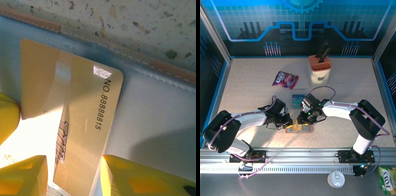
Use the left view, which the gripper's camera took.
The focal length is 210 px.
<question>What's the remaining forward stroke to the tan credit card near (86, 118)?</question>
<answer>1.4 centimetres.</answer>
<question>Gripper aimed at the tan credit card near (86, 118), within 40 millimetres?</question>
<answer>Yep.</answer>
